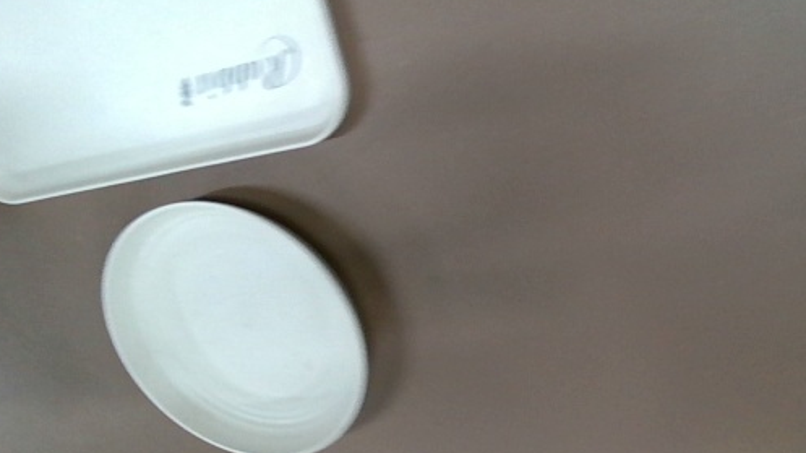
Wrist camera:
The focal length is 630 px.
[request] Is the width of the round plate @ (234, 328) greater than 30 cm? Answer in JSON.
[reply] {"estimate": false}
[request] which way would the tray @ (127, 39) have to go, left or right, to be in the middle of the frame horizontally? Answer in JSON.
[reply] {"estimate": "right"}
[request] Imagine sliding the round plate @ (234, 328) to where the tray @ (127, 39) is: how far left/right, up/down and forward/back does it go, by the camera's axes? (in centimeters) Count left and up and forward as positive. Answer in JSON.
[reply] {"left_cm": 3.9, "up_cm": 18.2, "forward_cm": -7.1}
